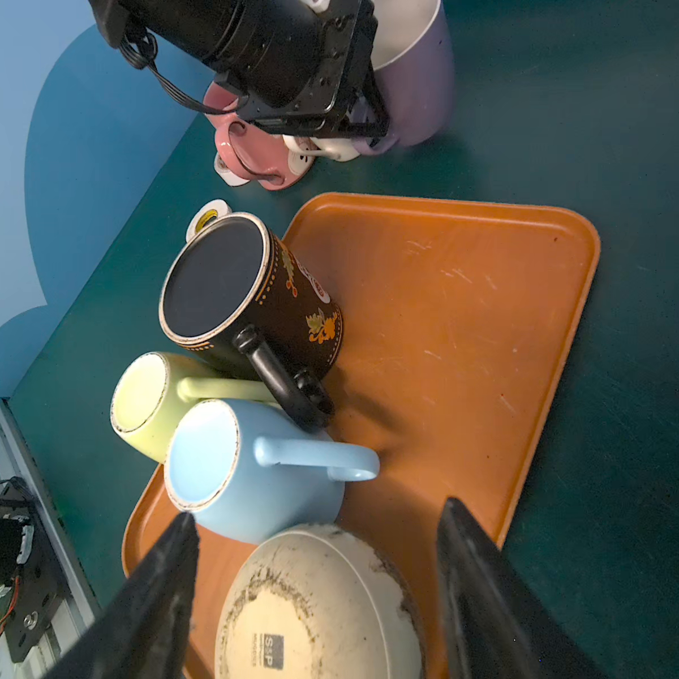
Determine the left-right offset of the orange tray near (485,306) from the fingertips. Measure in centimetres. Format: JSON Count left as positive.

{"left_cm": -13.6}

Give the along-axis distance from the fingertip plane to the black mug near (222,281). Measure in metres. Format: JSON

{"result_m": 0.188}

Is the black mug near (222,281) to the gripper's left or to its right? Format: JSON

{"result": "left"}

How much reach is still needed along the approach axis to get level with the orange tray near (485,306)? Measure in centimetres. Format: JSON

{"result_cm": 19.0}

